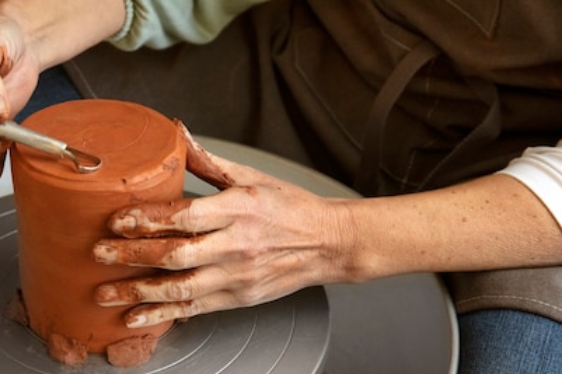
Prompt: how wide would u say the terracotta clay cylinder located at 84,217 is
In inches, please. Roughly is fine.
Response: about 4 in

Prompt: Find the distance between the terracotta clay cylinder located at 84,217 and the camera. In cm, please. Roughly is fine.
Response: about 97 cm

